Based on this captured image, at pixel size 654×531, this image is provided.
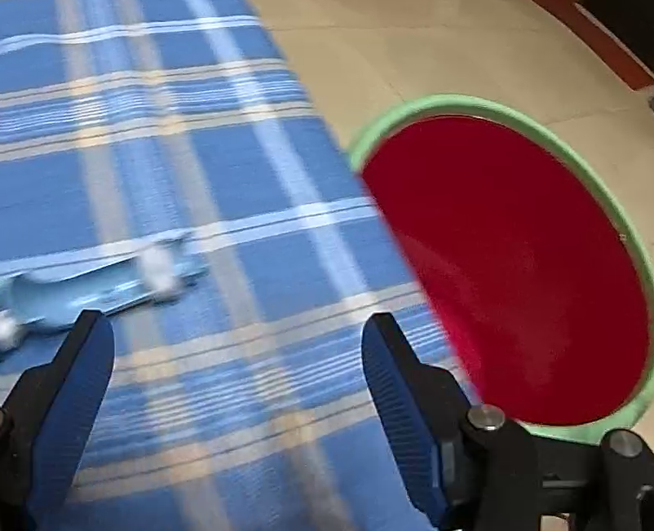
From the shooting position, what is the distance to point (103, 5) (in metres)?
0.26

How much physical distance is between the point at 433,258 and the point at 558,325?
0.14 meters

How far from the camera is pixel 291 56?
1221mm

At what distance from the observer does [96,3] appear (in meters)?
0.26

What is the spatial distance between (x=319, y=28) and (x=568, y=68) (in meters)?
1.08

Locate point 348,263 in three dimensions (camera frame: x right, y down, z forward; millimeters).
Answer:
(9, -1, 214)

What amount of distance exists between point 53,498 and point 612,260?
0.37 meters

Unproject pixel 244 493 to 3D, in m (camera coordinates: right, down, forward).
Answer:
(-0.024, 0.076, 0.154)

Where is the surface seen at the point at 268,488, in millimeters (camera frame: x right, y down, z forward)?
(-17, 75, 157)

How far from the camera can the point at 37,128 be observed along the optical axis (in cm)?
20.0

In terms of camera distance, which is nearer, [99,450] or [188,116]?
[99,450]

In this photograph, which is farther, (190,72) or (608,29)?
(608,29)

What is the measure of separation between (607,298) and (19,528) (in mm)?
378

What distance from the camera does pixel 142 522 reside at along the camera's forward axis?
0.14 m

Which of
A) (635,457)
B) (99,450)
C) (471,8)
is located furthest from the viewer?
(471,8)

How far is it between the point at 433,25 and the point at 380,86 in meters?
0.52

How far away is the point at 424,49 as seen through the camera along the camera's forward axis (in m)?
1.44

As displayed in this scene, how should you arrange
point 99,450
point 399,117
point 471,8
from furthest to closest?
point 471,8
point 399,117
point 99,450

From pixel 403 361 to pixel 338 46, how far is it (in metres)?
1.36

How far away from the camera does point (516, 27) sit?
5.890ft

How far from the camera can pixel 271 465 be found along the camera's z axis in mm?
161

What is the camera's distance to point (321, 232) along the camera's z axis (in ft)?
0.71
